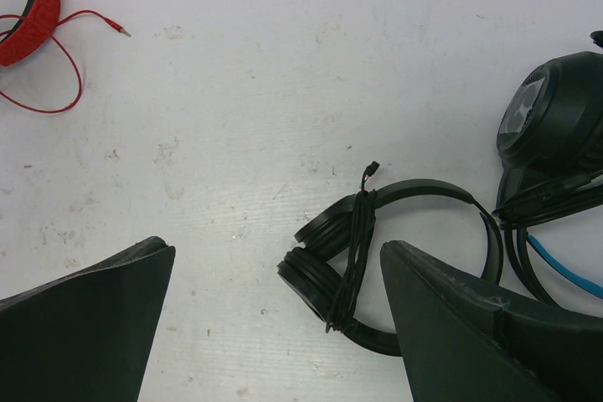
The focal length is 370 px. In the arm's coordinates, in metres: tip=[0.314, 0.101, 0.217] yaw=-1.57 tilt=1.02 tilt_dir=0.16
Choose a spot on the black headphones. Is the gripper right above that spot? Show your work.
Black headphones: pixel (306, 271)
Where the gripper would land: (322, 246)
Error right in the image ≈ -0.013 m
Error up in the image ≈ -0.021 m
Image right, in the arm's axes = (cos(yaw), sin(yaw)) = (cos(-1.57), sin(-1.57)) = (0.001, -1.000)
Image up, in the arm's axes = (-sin(yaw), cos(yaw)) = (1.000, 0.001)
Move = error right · image right + error up · image up = -0.013 · (0.001, -1.000) + (-0.021) · (1.000, 0.001) = (-0.021, 0.013) m
Goal = tip + move = (0.314, 0.101) + (-0.021, 0.013) = (0.293, 0.114) m
Length of the move = √((-0.021)² + 0.013²) = 0.025 m
Lined up (within 0.02 m)? 0.025 ≥ 0.02, so no
